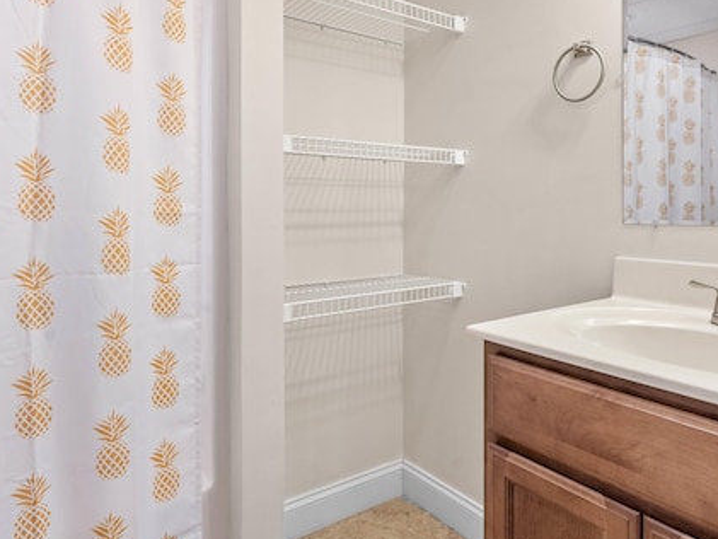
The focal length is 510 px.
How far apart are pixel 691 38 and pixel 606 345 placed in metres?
0.78

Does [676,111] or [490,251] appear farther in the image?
[490,251]

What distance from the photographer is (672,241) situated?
130 cm

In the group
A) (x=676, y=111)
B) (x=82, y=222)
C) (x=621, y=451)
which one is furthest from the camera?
(x=676, y=111)

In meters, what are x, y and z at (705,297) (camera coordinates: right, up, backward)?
(0.82, -0.06, -1.22)

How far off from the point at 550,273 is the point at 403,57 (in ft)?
3.47

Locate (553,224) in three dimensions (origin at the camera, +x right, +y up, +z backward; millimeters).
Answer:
(591, 140, -1558)

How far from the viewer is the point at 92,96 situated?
1063 millimetres

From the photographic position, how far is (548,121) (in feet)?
5.07

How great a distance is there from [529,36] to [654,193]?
63 centimetres

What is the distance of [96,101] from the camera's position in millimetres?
1068

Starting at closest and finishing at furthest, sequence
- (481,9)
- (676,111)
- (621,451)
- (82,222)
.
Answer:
(621,451) < (82,222) < (676,111) < (481,9)

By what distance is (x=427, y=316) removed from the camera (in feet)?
6.63

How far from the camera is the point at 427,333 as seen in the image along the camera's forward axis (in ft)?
6.65

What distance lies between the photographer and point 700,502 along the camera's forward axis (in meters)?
0.78

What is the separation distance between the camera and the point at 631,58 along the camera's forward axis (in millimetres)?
1334

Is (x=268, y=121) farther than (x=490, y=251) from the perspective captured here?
No

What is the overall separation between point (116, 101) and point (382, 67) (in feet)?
3.81

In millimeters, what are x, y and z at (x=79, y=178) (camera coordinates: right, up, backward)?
(-594, 195, -1066)

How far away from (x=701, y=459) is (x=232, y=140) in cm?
118

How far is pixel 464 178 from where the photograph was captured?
1824mm

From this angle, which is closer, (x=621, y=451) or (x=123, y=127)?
(x=621, y=451)

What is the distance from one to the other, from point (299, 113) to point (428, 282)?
2.55 feet
